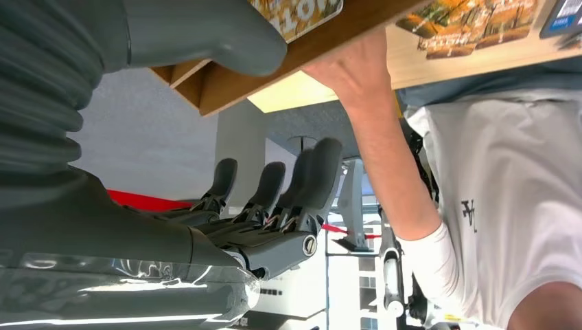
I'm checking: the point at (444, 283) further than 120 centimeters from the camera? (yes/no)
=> No
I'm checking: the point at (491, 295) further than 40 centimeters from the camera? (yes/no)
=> Yes
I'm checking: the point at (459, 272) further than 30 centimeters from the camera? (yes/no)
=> Yes
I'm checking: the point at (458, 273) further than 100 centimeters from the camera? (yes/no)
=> No
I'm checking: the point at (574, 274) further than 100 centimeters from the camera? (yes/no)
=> No
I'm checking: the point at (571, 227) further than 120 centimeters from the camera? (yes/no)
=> No
